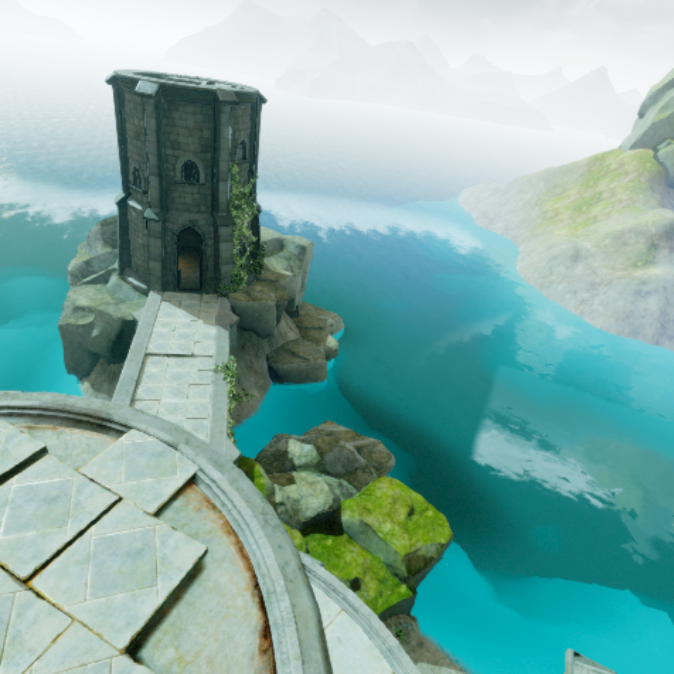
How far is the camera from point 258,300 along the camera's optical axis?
24.3 meters

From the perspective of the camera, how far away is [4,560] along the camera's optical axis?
3229mm

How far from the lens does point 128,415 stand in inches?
187

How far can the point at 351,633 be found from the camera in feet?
35.4

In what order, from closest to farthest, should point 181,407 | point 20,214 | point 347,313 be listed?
point 181,407, point 347,313, point 20,214

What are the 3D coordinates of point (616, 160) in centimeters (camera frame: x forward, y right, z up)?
(6123, 3587, 2267)

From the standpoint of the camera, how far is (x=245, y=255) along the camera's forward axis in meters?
25.6

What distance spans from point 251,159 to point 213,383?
13.1 m

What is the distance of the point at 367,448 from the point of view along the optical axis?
22.1m

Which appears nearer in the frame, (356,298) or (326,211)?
(356,298)

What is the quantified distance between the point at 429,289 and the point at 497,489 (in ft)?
95.3

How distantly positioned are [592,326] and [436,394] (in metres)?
15.0

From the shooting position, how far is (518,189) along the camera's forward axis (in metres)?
69.4

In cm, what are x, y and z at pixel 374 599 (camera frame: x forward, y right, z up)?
(1439, 117, -844)

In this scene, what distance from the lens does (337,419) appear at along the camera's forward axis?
2890cm

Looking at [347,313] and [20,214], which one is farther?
[20,214]

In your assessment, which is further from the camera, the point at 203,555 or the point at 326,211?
the point at 326,211

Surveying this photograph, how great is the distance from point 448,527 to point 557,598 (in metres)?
8.58

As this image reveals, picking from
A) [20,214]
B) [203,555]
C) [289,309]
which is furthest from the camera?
[20,214]

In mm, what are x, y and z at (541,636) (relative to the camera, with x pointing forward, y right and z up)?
(17842, 7948, -11714)

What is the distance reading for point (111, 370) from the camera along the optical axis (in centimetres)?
2328

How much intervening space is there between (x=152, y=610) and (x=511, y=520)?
1166 inches

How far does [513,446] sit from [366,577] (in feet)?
82.3
